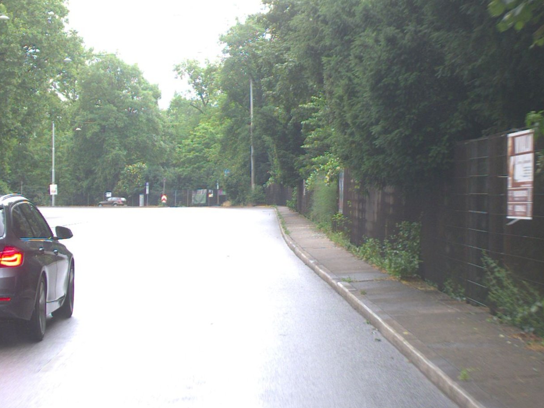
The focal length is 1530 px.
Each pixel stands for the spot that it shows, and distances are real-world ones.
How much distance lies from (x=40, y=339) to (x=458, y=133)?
275 inches

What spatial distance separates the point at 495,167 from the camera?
17117 mm

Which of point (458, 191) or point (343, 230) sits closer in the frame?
point (458, 191)

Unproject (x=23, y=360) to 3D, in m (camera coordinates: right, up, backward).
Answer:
(-2.18, -1.37, -13.42)

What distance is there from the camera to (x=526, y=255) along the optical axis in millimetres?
15222

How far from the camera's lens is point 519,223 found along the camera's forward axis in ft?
51.2

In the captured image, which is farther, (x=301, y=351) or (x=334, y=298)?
(x=334, y=298)

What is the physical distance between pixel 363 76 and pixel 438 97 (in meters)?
3.76

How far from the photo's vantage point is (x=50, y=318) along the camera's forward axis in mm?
14724

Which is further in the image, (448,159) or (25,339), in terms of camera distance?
(448,159)

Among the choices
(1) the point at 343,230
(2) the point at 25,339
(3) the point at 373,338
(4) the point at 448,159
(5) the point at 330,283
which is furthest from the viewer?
(1) the point at 343,230

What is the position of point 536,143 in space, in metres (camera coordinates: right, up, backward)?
(2.50, 0.56, -14.57)

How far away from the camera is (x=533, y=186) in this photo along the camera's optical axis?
1480 centimetres

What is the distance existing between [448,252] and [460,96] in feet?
7.83

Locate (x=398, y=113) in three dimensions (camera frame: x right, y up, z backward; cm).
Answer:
(156, 111, -1897)

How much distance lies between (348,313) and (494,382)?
7.74 metres

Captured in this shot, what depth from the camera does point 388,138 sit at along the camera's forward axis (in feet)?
66.8

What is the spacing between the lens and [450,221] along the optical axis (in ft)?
67.6

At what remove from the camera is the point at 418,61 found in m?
18.8

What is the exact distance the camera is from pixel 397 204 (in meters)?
28.9

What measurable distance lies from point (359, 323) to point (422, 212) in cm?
732

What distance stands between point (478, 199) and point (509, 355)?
18.4 ft

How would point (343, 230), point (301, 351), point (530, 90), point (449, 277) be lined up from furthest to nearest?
point (343, 230) > point (449, 277) > point (530, 90) > point (301, 351)
